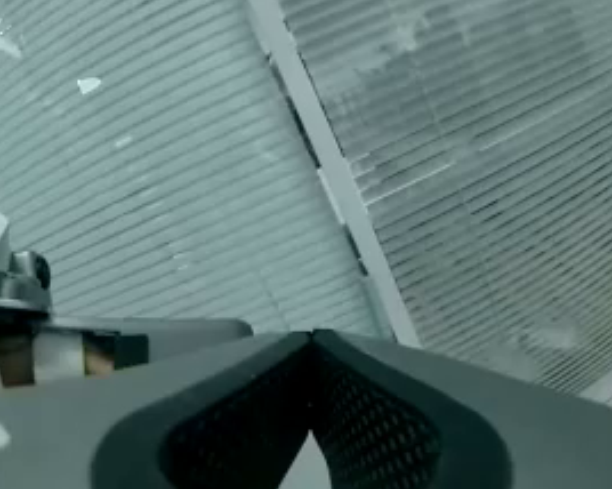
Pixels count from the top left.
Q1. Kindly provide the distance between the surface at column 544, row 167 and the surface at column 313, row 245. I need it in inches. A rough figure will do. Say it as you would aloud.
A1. Sixteen inches.

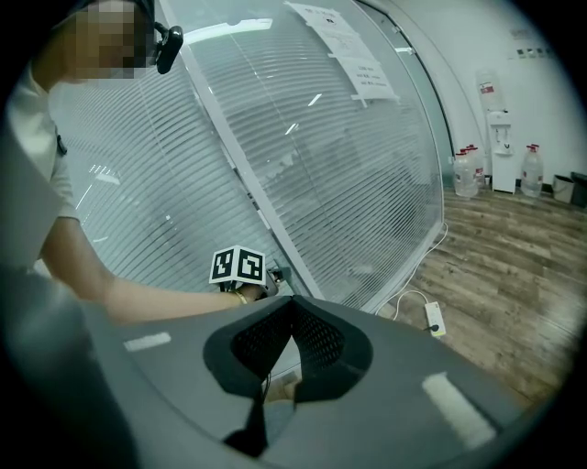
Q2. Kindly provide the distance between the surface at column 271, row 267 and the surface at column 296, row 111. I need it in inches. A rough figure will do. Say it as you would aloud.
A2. Twenty inches.

